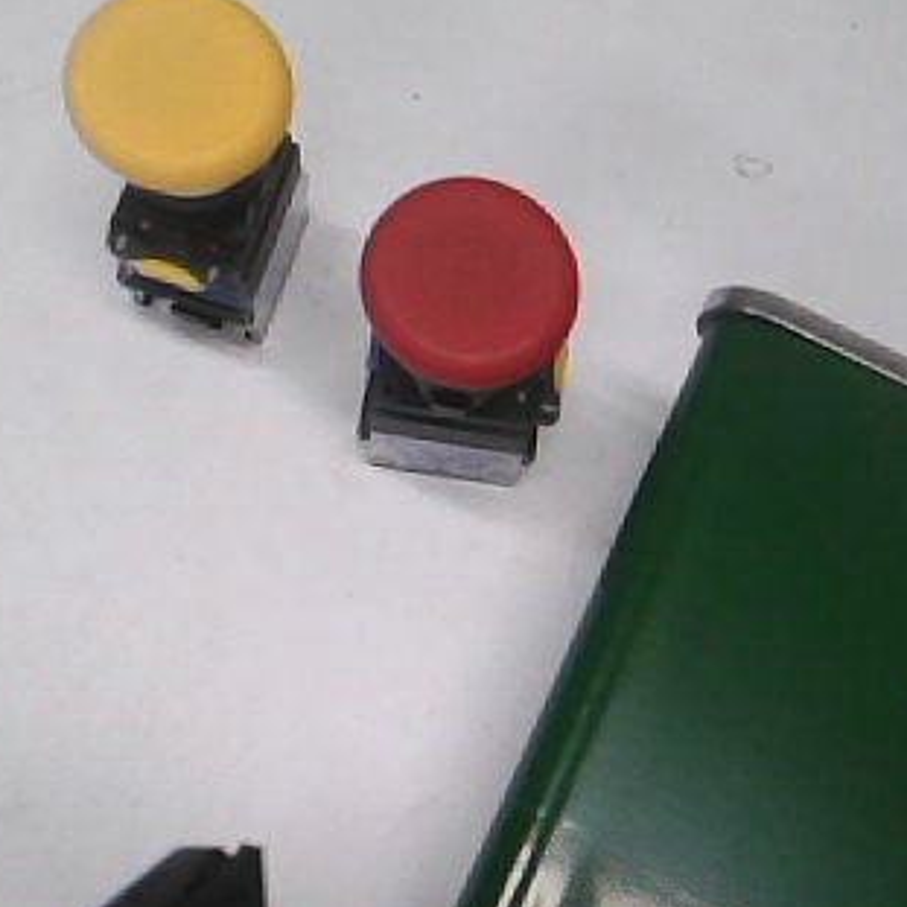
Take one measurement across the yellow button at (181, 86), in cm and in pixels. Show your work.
Real span ≈ 3.8 cm
Opposite edges: (83, 136), (276, 39)
Apparent span = √((276 − 83)² + (136 − 39)²) = 216 px
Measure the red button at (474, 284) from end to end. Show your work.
Real span ≈ 3.7 cm
Opposite edges: (363, 284), (578, 284)
Apparent span = 578 − 363 = 215 px
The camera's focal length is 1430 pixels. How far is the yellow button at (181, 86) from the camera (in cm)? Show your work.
Distance from the camera = focal length × real span / apparent span = 1430 × 3.8 / 216 = 25.2 cm
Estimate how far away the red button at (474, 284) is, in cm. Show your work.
Distance from the camera = focal length × real span / apparent span = 1430 × 3.7 / 215 = 24.6 cm
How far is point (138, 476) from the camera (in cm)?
30.7
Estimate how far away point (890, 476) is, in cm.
25.8
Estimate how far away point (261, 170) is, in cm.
26.8
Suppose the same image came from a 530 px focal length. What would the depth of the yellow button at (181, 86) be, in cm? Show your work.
Distance from the camera = focal length × real span / apparent span = 530 × 3.8 / 216 = 9.3 cm
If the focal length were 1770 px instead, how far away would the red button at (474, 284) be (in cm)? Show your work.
Distance from the camera = focal length × real span / apparent span = 1770 × 3.7 / 215 = 30.5 cm
